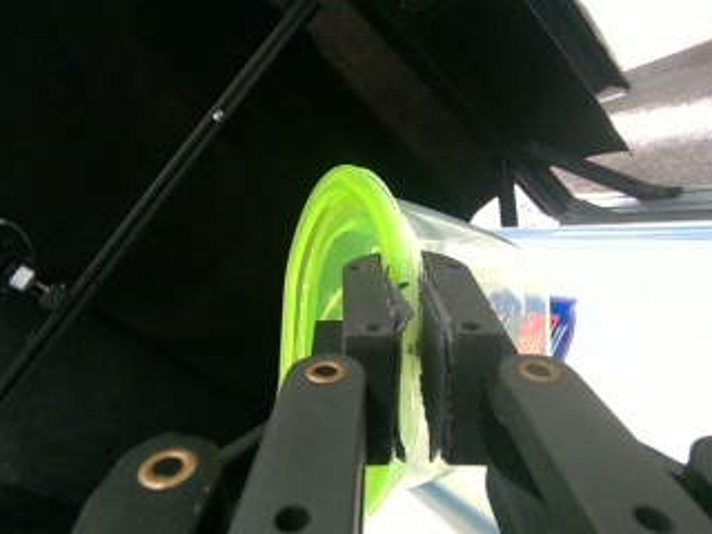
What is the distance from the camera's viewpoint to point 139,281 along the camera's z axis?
1133 mm

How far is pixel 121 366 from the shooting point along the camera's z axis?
1.119 meters

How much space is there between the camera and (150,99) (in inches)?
43.00

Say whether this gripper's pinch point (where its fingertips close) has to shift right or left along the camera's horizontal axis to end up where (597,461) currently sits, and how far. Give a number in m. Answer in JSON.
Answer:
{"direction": "right", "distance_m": 0.018}

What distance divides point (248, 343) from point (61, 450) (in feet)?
1.528

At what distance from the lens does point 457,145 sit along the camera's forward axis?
1.509 meters

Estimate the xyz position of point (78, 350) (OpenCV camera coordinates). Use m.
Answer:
(-0.614, 0.185, 1.072)

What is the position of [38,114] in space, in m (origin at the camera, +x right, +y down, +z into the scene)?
(-0.652, -0.314, 0.993)

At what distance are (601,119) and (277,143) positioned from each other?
87.2cm

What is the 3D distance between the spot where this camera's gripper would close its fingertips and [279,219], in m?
1.205

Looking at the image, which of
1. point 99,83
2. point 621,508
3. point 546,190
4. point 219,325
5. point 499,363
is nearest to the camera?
point 621,508

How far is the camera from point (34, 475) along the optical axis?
1.027 meters

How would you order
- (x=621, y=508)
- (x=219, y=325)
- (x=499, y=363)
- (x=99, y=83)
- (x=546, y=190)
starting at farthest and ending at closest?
(x=546, y=190) → (x=219, y=325) → (x=99, y=83) → (x=499, y=363) → (x=621, y=508)

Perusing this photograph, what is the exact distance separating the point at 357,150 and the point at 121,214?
650 millimetres

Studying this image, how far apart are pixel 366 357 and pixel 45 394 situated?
1.196m

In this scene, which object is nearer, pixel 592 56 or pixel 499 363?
pixel 499 363

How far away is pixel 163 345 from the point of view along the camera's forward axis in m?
1.166

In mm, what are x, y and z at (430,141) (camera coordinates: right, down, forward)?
(226, -382, 1466)

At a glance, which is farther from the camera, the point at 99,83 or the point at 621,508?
the point at 99,83

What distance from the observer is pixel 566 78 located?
1249 mm

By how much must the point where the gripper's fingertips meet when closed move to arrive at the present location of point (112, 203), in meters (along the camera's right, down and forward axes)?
(-0.549, -0.147, 0.959)

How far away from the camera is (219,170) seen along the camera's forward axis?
1208 mm

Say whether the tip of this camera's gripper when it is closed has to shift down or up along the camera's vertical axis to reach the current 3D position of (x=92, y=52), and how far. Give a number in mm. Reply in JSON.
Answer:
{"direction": "up", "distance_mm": 464}

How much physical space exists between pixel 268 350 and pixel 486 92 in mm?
989

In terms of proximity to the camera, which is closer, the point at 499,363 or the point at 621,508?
the point at 621,508

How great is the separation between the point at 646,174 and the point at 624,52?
50.6 centimetres

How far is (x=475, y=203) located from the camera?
155.9cm
